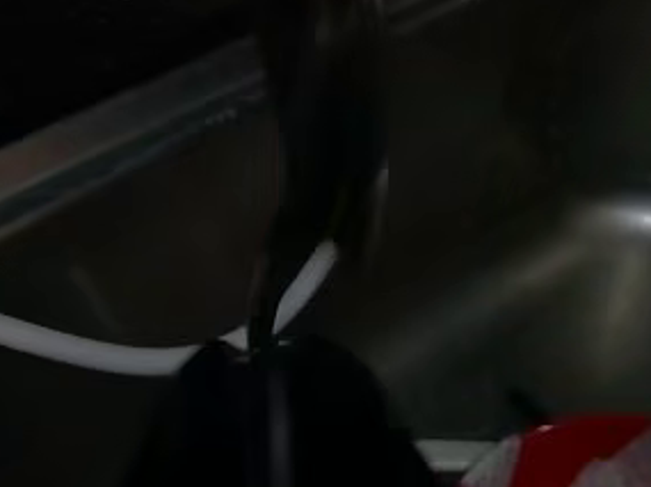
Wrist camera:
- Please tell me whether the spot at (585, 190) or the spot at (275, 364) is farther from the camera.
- the spot at (585, 190)
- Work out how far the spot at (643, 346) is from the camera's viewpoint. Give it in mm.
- 520 mm
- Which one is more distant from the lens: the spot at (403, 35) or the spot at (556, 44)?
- the spot at (556, 44)
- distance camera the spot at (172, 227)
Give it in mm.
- 367 mm
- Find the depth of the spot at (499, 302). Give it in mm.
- 523 mm
